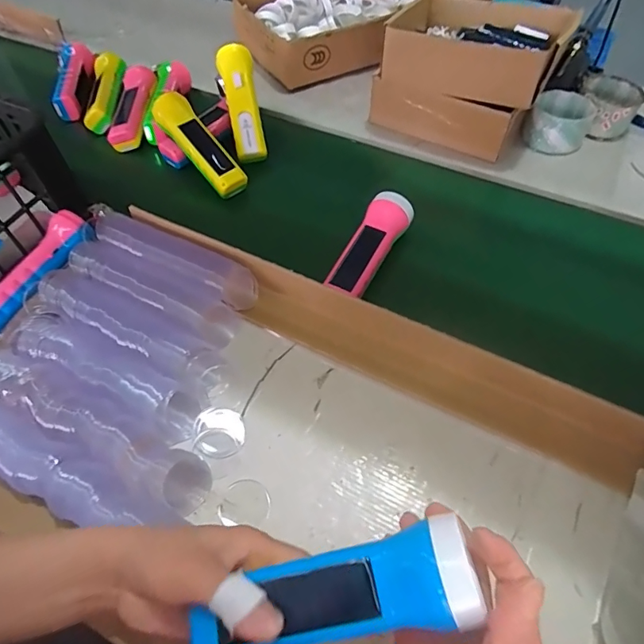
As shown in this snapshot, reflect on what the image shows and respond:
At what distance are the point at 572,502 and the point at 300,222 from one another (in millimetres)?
485

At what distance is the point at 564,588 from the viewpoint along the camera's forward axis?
0.35m

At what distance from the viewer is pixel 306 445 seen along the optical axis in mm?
425

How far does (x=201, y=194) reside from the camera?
2.243 feet

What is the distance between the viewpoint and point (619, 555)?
14.22 inches

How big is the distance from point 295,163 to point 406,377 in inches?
14.72

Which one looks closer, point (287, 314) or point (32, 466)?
point (32, 466)

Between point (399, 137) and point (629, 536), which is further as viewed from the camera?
point (399, 137)

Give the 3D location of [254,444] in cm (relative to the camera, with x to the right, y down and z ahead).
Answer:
(-6.3, 11.4, 42.5)

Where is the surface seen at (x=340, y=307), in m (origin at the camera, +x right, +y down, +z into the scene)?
(0.019, -0.015, 0.475)

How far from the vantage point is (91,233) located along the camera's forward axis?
527 millimetres

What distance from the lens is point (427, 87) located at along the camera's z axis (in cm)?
62.0

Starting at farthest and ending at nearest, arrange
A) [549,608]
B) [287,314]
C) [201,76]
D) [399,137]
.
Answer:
1. [201,76]
2. [399,137]
3. [287,314]
4. [549,608]

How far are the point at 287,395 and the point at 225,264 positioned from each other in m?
0.16

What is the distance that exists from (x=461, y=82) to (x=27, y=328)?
0.59m

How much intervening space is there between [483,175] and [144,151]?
0.49 meters

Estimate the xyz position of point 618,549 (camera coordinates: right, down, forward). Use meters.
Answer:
(0.235, 0.181, 0.364)

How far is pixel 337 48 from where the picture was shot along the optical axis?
731mm

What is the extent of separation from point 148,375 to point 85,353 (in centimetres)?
7.0

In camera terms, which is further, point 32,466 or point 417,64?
point 417,64

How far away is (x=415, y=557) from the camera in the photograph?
0.24m

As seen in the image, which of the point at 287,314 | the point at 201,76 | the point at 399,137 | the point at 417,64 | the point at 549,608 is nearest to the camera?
the point at 549,608

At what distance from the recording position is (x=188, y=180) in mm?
681
